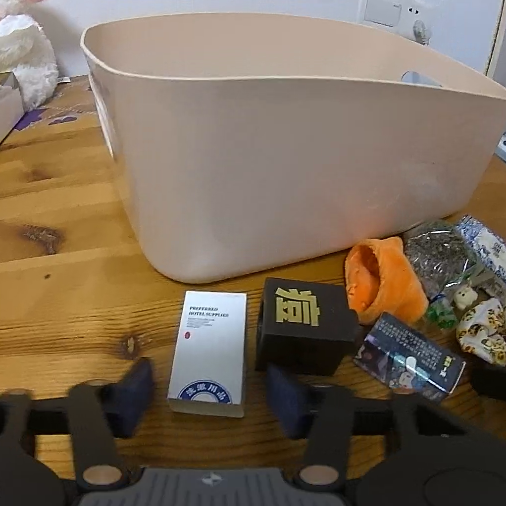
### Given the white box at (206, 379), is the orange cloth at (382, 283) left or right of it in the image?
right

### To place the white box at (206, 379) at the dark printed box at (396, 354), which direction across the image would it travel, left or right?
right

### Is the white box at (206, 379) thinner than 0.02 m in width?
no

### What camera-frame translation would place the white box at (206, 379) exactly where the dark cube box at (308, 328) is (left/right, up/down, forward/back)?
0.043 m to the right, 0.022 m up, 0.001 m back

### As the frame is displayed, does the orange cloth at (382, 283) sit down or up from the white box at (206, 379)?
up

